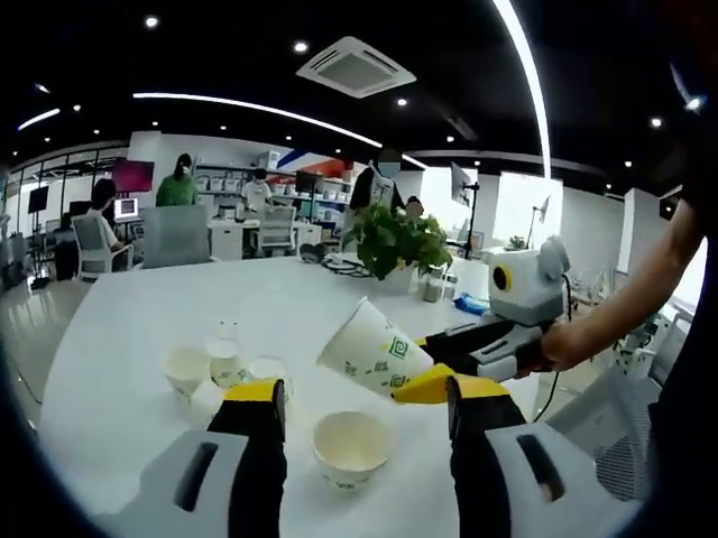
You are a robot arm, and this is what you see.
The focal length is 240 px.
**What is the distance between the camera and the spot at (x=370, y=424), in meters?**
0.197 meters

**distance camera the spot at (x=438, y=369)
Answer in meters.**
0.167 meters

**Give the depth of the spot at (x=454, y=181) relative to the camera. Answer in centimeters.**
193.5 centimeters

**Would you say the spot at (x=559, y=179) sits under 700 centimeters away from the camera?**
Yes

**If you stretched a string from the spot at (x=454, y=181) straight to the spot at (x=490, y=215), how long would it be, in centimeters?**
394.7 centimeters

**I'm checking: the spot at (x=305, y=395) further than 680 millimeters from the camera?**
No

